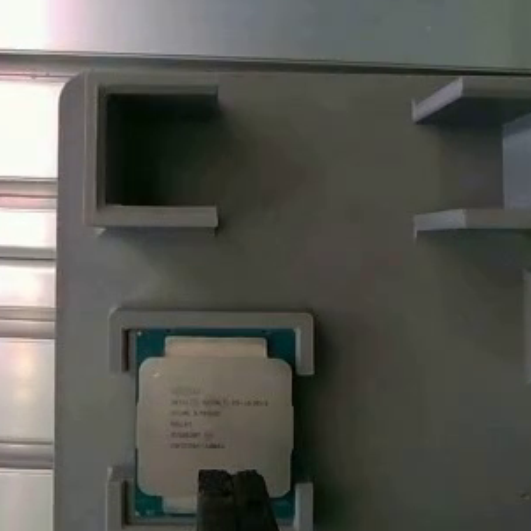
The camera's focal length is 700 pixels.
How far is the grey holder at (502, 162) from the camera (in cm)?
17.9
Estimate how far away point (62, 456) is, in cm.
20.4
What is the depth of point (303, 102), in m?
0.210
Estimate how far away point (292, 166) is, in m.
0.209
